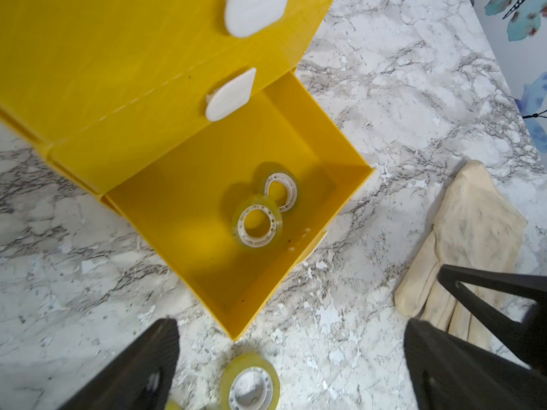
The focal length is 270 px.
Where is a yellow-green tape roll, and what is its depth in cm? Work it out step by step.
Pixel: (251, 380)
Edge pixels: (220, 384), (279, 384)
Size in the image = 279 - 220 = 59 px
Physical size ≈ 4.9 cm
Depth = focal length · physical size / size in the image = 270 · 4.9 / 59 = 22.4 cm
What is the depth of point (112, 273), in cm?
22.3
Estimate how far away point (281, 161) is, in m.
0.297
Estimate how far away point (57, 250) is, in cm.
21.5
